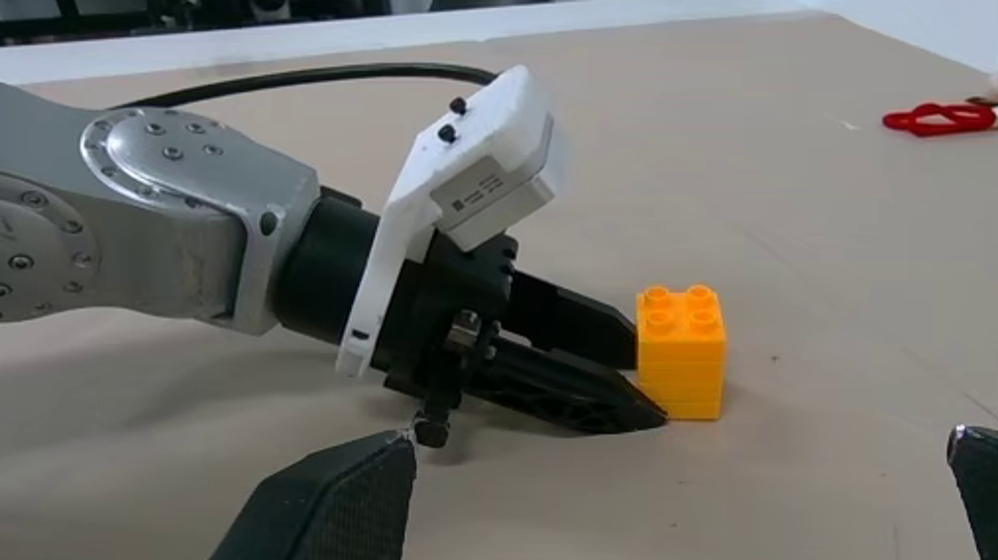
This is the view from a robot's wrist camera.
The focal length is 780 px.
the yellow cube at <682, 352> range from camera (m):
0.275
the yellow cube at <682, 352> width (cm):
3.2
